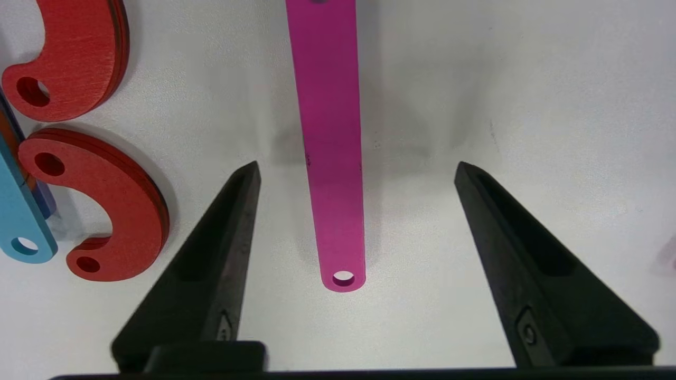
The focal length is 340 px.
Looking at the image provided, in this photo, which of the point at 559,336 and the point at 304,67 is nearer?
the point at 559,336

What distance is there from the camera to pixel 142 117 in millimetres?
124

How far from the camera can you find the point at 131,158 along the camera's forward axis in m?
0.133

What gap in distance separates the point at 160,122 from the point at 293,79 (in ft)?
0.172

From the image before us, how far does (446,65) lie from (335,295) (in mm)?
119

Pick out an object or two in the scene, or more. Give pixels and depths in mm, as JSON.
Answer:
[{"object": "pink bar", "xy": [330, 142], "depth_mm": 112}, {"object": "blue bar", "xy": [18, 221], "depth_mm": 133}, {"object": "worktop", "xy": [528, 79], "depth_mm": 118}]

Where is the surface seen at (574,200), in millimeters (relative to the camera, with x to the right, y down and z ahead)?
(102, 6, 144)

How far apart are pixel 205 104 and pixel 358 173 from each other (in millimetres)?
60

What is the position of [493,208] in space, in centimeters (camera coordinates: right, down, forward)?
(4.4, 0.6, 9.5)

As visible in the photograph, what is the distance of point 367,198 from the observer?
14.3 cm

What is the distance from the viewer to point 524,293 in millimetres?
78

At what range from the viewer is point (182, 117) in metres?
0.124

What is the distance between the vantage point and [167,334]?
0.065 m

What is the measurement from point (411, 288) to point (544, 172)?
81mm

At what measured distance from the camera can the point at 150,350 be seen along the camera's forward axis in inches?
2.45

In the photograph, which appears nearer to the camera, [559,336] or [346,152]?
[559,336]

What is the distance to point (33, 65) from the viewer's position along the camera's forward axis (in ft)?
0.348

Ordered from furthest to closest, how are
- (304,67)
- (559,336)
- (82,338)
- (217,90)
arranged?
(82,338) → (217,90) → (304,67) → (559,336)
